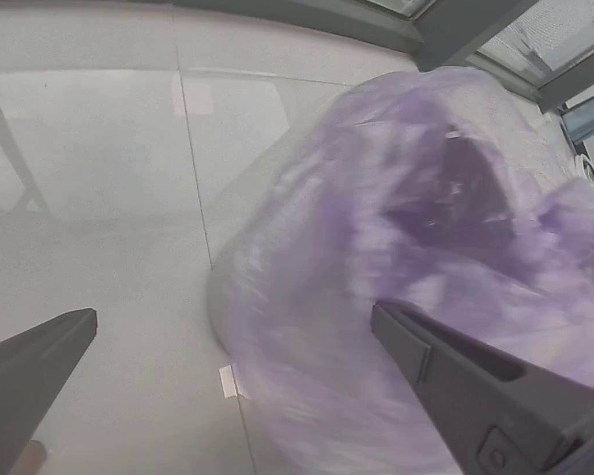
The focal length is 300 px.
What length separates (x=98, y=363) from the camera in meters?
0.245

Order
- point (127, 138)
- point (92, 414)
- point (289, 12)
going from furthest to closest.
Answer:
point (289, 12), point (127, 138), point (92, 414)

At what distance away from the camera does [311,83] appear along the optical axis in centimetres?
46.7

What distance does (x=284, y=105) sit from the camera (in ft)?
1.393

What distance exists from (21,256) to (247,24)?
0.478 metres

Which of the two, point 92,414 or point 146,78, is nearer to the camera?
point 92,414

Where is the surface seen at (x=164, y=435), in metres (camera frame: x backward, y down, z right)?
(-0.268, 0.209, -0.121)

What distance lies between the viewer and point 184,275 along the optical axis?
0.306 m

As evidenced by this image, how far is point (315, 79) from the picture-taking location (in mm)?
474

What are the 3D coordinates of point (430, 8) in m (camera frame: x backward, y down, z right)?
(-0.582, -0.524, 0.360)

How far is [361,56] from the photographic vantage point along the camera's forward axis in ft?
1.862

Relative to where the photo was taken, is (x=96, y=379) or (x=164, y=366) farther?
(x=164, y=366)

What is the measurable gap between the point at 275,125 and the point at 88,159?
0.841 ft

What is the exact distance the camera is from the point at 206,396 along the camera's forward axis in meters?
0.299

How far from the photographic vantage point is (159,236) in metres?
0.296

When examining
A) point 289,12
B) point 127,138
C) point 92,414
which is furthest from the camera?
point 289,12

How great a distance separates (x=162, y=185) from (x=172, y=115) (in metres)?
0.095

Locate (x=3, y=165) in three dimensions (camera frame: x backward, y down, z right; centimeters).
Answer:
(-20.5, -5.7, -29.6)

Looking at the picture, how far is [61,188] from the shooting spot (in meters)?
0.242

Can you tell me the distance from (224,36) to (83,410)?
523 millimetres

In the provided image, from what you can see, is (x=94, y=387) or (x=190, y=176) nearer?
(x=94, y=387)

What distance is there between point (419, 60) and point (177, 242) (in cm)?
72.7

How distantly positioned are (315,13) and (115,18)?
36.2 cm
